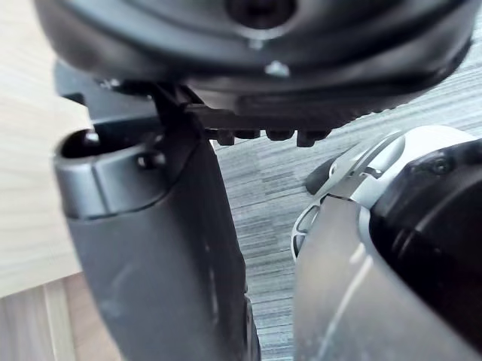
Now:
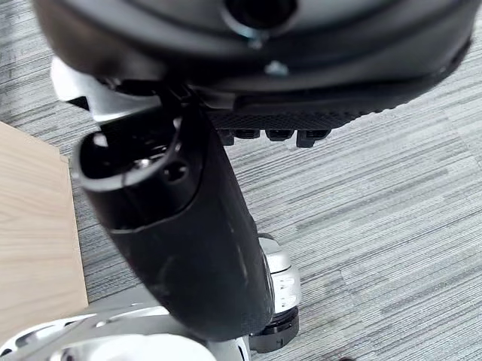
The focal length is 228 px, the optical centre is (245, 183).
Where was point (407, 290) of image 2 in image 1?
out of view
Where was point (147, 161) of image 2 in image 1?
moved
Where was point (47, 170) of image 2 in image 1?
hidden
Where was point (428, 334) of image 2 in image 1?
out of view
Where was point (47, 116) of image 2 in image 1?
hidden
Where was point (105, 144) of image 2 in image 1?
on the gripper
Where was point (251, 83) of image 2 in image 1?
on the gripper
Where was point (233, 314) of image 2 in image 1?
on the gripper
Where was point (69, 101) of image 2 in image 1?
on the gripper
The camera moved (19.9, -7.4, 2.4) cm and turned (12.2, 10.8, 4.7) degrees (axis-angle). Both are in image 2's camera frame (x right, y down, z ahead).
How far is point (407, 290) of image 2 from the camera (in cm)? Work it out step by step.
Same point in image 1: out of view, so can't triangulate
Estimated depth ~ 52.6 cm
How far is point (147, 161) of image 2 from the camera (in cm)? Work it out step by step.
Same point in image 1: it moved, so can't triangulate
Estimated depth ~ 4.9 cm
